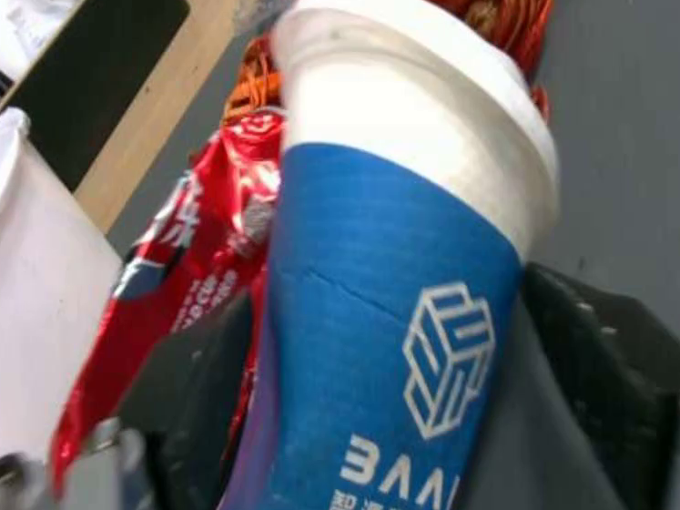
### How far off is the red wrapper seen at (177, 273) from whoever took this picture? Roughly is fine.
6 in

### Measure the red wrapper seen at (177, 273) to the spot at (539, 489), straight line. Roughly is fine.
5 in

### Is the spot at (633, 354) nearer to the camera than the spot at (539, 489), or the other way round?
The spot at (633, 354)

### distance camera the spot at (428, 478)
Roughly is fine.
4 in

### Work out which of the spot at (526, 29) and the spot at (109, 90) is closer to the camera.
The spot at (526, 29)

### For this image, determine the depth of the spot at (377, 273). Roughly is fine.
4 in

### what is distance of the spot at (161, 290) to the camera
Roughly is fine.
6 in

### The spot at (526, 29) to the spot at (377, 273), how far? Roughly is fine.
5 in

